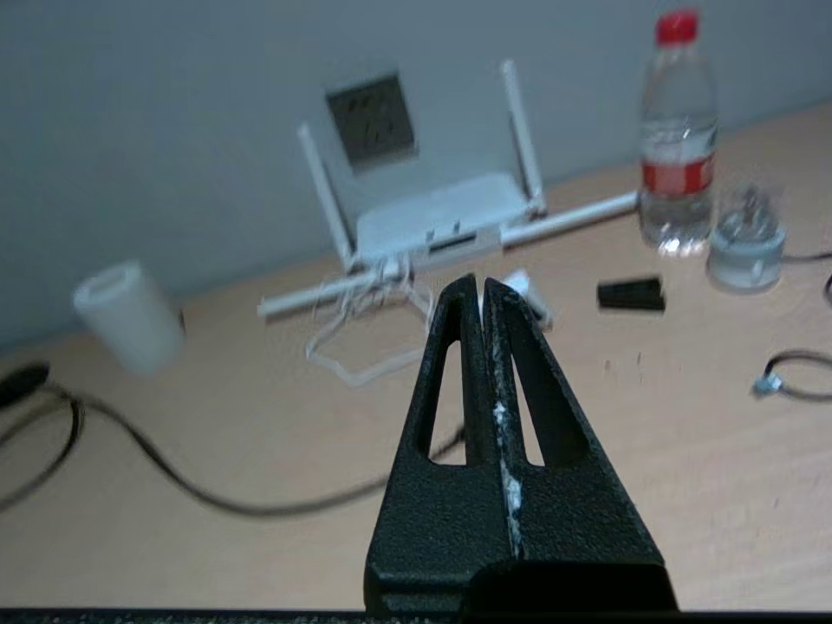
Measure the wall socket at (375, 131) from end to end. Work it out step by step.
Real size ~ 9.6 cm
Endpoints: (361, 84), (384, 160)
Apparent size = sqrt((384 - 361)**2 + (160 - 84)**2) = 79 px
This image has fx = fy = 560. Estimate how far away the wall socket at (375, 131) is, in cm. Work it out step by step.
Distance = focal length * real size / apparent size = 560 * 9.6 / 79 = 68.1 cm
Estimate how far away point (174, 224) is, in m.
0.761
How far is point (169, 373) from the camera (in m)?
0.663
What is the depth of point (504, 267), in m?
0.653
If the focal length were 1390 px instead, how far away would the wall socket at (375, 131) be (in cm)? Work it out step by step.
Distance = focal length * real size / apparent size = 1390 * 9.6 / 79 = 168.9 cm
